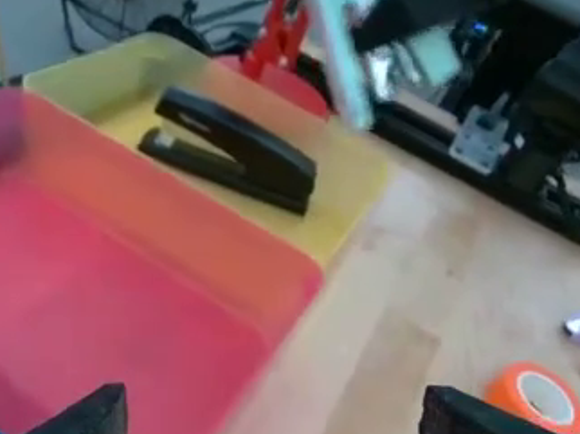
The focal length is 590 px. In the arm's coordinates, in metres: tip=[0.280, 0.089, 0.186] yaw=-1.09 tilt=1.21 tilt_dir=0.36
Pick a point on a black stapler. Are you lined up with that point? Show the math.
Black stapler: pixel (233, 146)
Going straight down, the gripper lands: below the picture
Error right in the picture ≈ 0.044 m
Error up in the picture ≈ 0.380 m
Picture right, in the arm's axes = (cos(yaw), sin(yaw)) = (cos(-1.09), sin(-1.09)) = (0.462, -0.887)
Picture up, in the arm's axes = (-sin(yaw), cos(yaw)) = (0.887, 0.462)
Move = error right × picture right + error up × picture up = 0.044 × (0.462, -0.887) + 0.380 × (0.887, 0.462) = (0.357, 0.137) m
Target = tip + move = (0.280, 0.089) + (0.357, 0.137) = (0.637, 0.226) m
Length of the move = √(0.357² + 0.137²) = 0.382 m
Lined up (within 0.02 m)? 0.382 ≥ 0.02, so no
